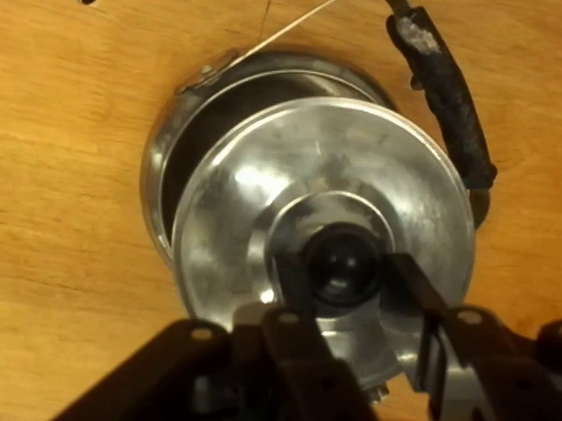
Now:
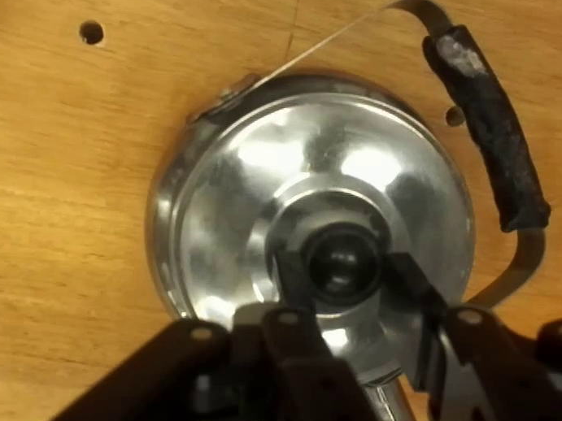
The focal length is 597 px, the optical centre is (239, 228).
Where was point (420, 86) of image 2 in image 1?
[389, 51]
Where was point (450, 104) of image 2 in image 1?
[412, 73]
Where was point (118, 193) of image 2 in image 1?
[108, 141]
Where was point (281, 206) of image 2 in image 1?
moved
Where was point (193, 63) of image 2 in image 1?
[178, 25]
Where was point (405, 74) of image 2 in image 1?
[374, 40]
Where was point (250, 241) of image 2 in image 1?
moved
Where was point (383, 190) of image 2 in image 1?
moved
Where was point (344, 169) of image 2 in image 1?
moved
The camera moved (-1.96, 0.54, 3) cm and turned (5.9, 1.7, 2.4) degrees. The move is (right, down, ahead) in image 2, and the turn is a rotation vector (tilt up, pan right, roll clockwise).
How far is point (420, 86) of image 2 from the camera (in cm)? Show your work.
In image 1: (389, 51)
Lens distortion: small
Corrected for the turn = (389, 51) rotated by (-5.9, -1.7, -2.4) degrees = (361, 112)
Disparity in x = 361 - 420 = -59 px
Pixels from centre = 361 - 239 = 122 px
Depth = (focal length * move right - pixels from centre * move ahead) / disparity = (597 * (-1.96) - 122 * 3) / (-59) = (-1170.12 - 366) / (-59) = -1536.12 / (-59) = 26.0 cm
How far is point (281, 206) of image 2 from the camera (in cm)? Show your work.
In image 1: it moved, so can't triangulate
Depth by eye: about 18.4 cm
